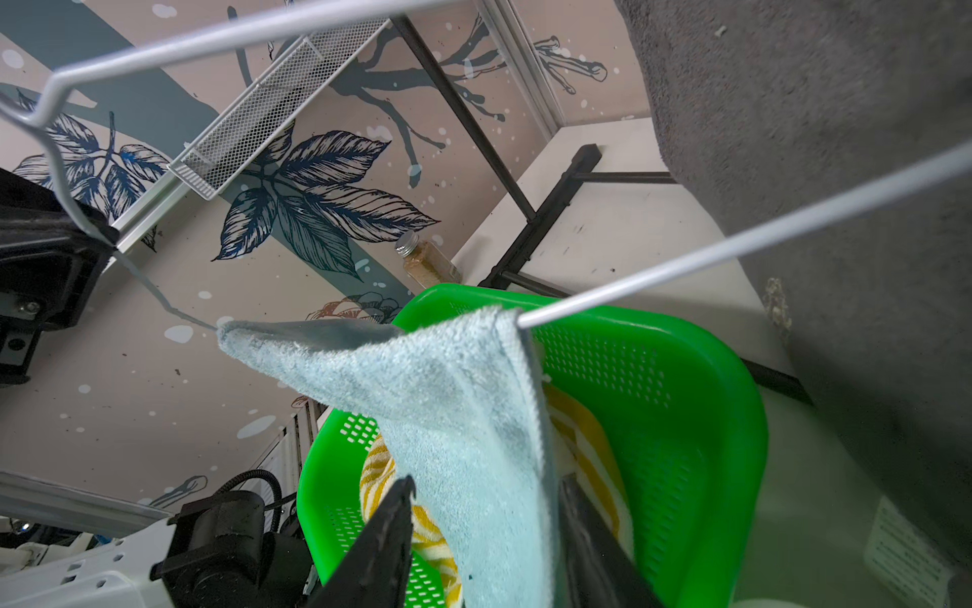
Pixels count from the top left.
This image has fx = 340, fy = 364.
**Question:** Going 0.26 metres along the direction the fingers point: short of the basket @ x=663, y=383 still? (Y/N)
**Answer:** N

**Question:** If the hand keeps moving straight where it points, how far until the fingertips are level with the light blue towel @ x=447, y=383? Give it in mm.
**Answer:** 26 millimetres

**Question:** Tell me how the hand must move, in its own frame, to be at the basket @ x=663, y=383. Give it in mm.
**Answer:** Right: 127 millimetres; down: 70 millimetres; forward: 132 millimetres

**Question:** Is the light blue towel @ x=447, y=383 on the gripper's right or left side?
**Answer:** Left

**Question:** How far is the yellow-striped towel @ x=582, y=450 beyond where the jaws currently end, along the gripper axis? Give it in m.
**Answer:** 0.129 metres

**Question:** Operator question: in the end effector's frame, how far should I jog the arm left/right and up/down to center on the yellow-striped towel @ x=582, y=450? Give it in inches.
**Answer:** Right: 3.0 inches; down: 5.1 inches

